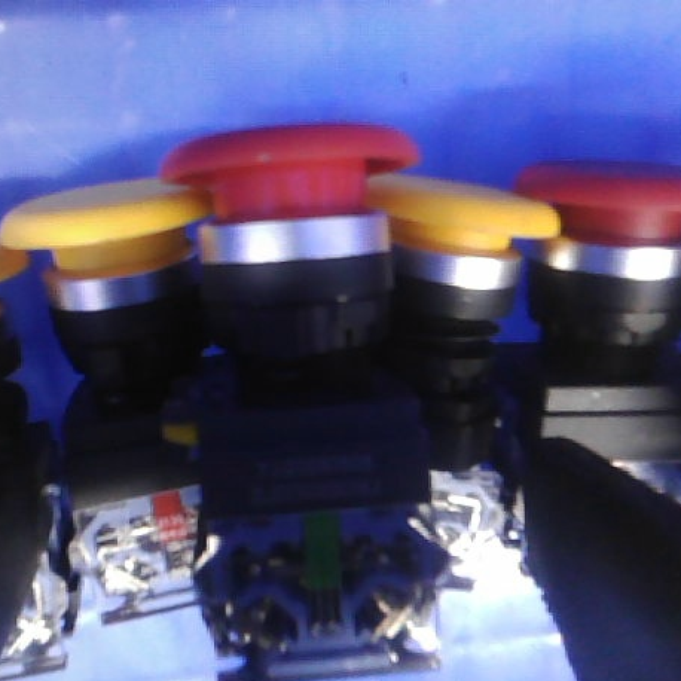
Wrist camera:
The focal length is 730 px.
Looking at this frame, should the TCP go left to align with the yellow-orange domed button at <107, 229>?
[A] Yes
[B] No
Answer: A
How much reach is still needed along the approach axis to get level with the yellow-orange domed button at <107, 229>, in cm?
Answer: 1.0 cm
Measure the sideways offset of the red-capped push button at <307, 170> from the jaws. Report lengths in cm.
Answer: Right 0.4 cm
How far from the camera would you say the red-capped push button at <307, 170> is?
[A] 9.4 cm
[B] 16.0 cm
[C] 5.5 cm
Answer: A
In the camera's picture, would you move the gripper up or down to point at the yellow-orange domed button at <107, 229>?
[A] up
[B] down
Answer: A
